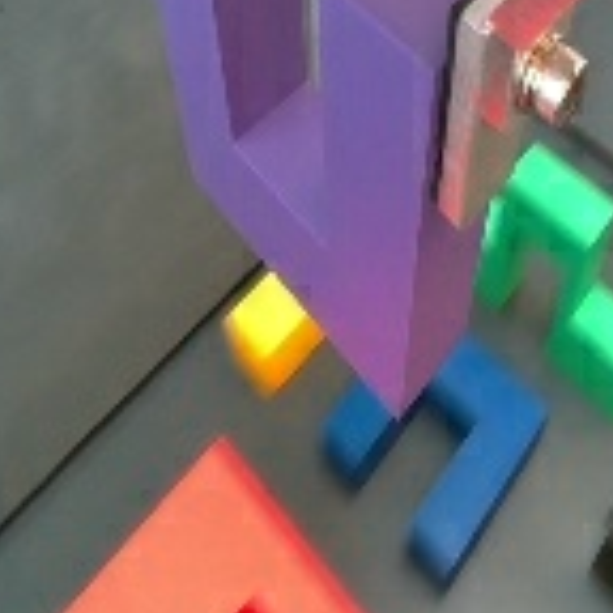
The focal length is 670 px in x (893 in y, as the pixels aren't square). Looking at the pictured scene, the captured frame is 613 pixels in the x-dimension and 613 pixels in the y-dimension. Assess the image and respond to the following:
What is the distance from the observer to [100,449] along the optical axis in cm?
45.0

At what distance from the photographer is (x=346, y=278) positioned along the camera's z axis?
188 millimetres

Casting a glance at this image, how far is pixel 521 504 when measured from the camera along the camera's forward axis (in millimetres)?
407

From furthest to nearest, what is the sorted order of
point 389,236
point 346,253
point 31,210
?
point 31,210 > point 346,253 > point 389,236

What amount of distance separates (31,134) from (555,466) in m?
0.361

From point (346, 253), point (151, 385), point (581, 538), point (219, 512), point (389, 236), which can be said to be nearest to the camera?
point (389, 236)

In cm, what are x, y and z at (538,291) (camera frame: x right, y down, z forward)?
(17.1, -0.8, 47.7)

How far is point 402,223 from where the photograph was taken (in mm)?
153

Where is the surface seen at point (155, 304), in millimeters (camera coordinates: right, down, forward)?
(-101, -2, 465)

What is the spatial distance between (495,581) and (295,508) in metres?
0.124

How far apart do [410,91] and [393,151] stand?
0.015m

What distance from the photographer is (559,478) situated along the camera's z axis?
41.2cm

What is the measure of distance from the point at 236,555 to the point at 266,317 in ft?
0.417

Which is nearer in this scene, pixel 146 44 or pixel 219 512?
pixel 219 512

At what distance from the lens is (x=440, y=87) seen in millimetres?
127

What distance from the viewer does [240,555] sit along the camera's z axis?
1.158ft

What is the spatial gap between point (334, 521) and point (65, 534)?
0.164 meters

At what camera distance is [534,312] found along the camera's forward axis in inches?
18.45

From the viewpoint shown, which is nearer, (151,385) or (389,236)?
(389,236)

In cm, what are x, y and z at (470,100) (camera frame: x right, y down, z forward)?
(3.1, -2.9, 12.1)

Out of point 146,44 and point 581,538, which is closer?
point 581,538

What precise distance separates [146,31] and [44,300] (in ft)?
0.479

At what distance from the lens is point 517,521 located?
0.402 m
